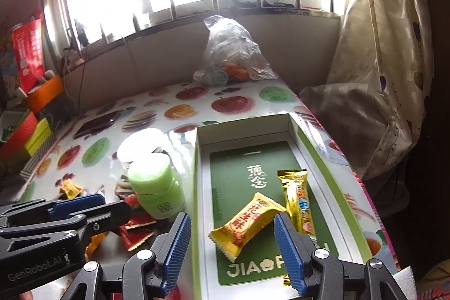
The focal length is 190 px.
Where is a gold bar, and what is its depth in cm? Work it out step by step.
Position in the image: (297, 201)
Endpoints: (285, 207), (309, 203)
Apparent size = sqrt((309 - 285)^2 + (207 - 203)^2) = 24 px
Actual size ≈ 2.4 cm
Depth = focal length * actual size / apparent size = 190 * 2.4 / 24 = 19.0 cm
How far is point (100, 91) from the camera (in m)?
0.577
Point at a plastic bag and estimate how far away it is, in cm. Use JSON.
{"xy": [231, 50], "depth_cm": 42.9}
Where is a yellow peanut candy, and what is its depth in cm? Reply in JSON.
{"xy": [246, 228], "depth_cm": 17.2}
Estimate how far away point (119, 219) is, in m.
0.125
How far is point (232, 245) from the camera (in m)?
0.168
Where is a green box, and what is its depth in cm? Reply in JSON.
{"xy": [307, 148], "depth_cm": 23.8}
